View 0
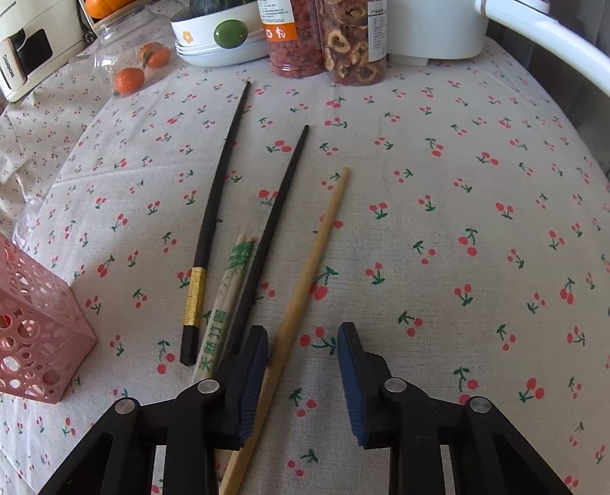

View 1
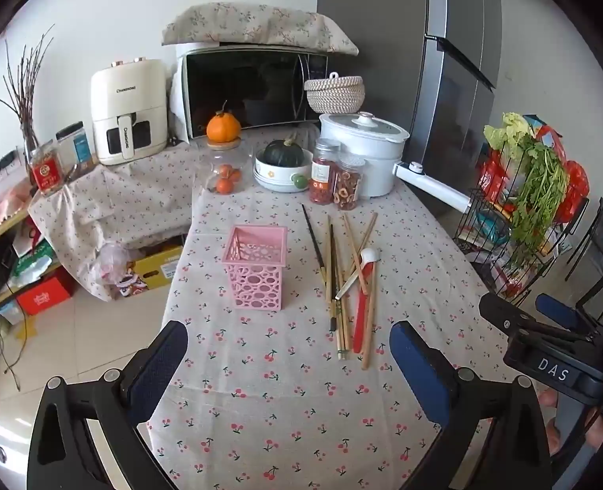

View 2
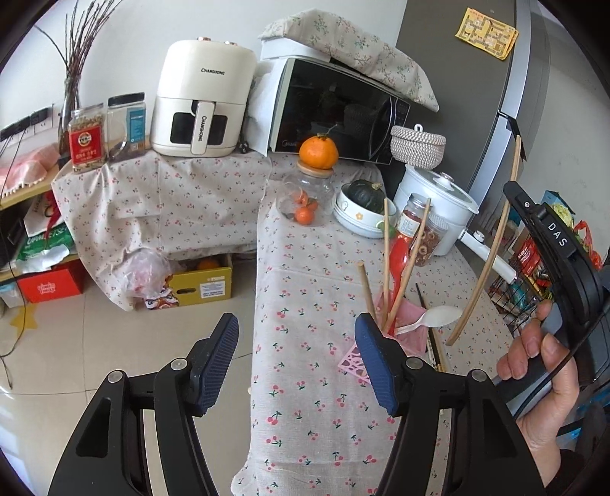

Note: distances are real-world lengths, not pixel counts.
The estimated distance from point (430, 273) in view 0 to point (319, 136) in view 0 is 0.120m.
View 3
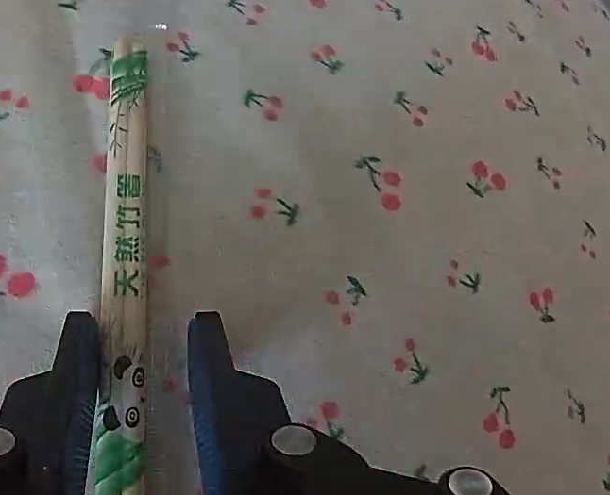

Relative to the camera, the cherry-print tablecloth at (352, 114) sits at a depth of 0.176m.
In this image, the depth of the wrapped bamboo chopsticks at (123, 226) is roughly 0.134m.
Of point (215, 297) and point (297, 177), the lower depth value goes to point (215, 297).
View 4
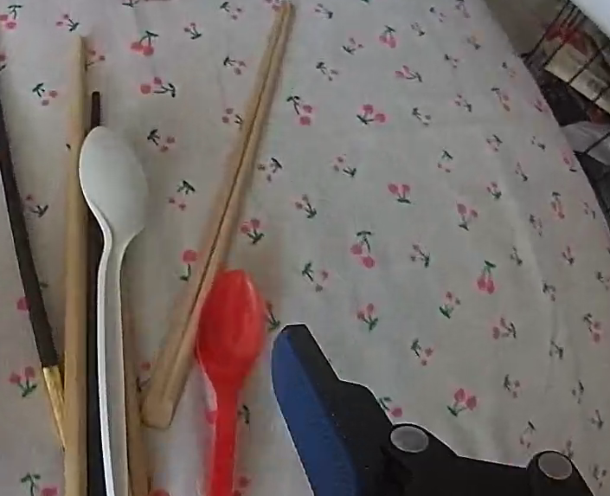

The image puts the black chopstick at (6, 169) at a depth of 0.199m.
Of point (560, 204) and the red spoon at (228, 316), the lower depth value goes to the red spoon at (228, 316).
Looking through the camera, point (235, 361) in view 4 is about 0.209m away.
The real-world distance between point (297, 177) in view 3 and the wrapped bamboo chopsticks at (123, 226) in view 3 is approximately 0.051m.
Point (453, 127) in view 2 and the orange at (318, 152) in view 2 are 0.622m apart.
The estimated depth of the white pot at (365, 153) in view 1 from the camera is 0.509m.
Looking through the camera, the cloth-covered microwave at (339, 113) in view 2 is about 0.529m away.
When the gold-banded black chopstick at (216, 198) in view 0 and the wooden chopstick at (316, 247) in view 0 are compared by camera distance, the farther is the gold-banded black chopstick.
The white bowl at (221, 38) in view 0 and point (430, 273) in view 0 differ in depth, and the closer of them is point (430, 273) in view 0.
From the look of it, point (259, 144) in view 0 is 0.190m from the camera.
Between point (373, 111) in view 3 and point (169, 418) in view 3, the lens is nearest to point (169, 418) in view 3.
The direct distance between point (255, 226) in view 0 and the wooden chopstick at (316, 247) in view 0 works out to 0.039m.
